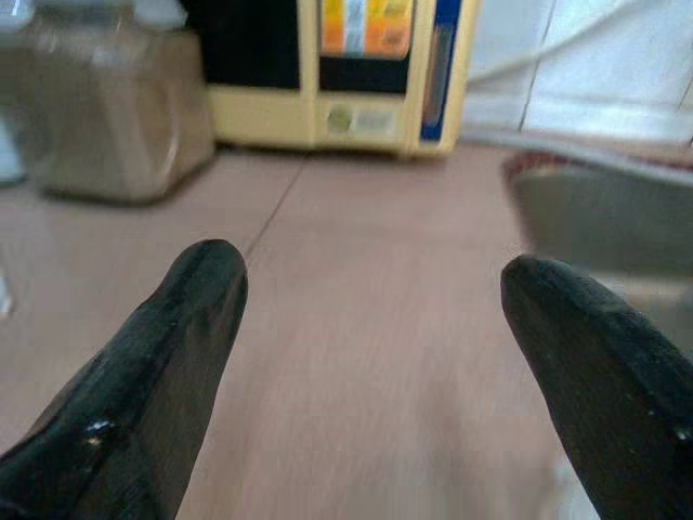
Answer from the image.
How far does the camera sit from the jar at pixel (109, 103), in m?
0.269 m
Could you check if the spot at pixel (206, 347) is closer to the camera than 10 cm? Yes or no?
yes
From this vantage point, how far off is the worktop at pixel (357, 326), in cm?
22.9 cm
